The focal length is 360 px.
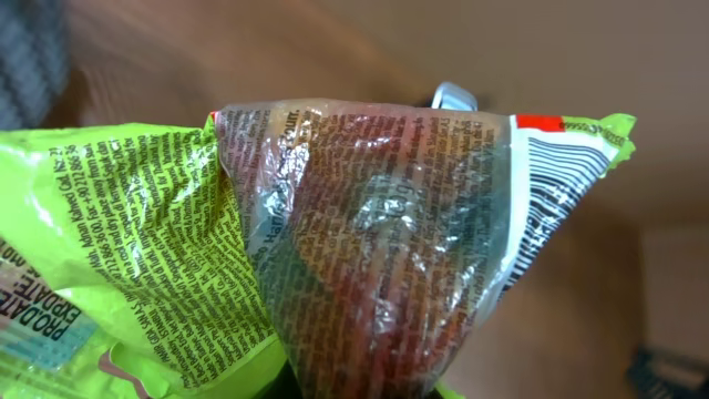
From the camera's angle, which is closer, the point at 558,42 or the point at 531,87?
the point at 558,42

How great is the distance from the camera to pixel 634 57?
1.752 feet

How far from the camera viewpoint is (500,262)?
70 millimetres

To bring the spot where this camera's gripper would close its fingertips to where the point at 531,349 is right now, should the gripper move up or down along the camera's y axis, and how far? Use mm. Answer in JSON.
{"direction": "down", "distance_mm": 233}

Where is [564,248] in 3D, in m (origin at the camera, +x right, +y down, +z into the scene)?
(0.437, 0.101, 0.748)

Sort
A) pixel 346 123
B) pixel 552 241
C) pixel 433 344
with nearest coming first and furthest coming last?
pixel 433 344, pixel 346 123, pixel 552 241

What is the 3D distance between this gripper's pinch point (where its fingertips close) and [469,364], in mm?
543

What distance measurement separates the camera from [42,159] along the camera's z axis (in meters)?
0.089

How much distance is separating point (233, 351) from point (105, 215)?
4.9 centimetres

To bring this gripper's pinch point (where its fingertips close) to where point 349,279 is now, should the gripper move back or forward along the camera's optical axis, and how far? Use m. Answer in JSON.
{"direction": "back", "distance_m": 0.028}

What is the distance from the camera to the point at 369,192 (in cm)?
7.6

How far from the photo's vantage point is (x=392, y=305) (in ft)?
0.215

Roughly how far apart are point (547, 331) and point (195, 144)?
2.450 feet

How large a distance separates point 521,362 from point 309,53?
61.7 cm

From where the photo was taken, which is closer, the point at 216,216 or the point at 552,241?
the point at 216,216

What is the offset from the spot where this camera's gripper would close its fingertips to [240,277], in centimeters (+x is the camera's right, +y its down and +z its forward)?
(-3.1, -1.2, 0.4)

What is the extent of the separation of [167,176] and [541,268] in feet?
2.432

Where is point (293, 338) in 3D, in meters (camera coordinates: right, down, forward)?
(-0.012, 0.026, 0.067)

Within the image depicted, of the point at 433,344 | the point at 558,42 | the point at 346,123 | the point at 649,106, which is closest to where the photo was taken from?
the point at 433,344

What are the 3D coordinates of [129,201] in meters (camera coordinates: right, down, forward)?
(-0.059, 0.000, 0.092)

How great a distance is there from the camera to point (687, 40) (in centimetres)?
49.0

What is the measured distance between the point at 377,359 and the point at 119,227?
0.241 feet

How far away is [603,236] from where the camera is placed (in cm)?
83.6

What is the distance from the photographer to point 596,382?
711 millimetres

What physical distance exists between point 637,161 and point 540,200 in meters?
0.877

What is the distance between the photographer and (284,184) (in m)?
0.080

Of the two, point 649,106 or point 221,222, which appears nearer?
point 221,222
